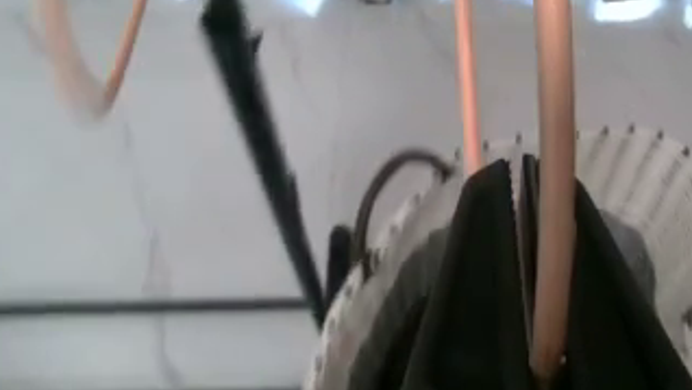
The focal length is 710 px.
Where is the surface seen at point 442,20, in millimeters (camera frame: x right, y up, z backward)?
(195, 345, -1392)

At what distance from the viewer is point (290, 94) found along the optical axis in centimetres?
132.9

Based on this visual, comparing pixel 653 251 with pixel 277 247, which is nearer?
pixel 653 251

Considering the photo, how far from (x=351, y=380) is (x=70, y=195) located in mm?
727

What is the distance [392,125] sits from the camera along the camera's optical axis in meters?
1.286

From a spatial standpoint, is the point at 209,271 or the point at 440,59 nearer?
the point at 209,271

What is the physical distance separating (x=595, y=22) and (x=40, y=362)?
1136 mm

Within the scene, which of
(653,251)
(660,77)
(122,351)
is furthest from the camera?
(660,77)

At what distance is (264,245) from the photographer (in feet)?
3.913

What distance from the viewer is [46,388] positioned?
1110 mm

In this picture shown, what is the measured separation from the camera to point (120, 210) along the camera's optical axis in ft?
4.073

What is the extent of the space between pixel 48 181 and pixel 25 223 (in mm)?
79

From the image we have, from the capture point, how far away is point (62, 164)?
1.289 m

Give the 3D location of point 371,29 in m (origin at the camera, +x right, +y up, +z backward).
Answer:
(0.053, 0.321, -1.386)

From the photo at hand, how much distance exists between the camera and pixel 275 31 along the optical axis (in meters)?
1.397

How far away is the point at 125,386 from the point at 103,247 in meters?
0.236

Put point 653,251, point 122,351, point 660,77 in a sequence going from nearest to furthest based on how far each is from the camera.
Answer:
point 653,251, point 122,351, point 660,77

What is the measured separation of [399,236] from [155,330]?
576 millimetres

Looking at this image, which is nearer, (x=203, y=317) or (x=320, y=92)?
(x=203, y=317)

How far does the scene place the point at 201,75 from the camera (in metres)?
1.356

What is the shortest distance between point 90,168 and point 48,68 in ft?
0.784

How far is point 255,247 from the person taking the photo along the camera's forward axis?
1.192 meters

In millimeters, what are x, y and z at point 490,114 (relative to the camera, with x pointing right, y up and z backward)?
(270, 149, -1291)
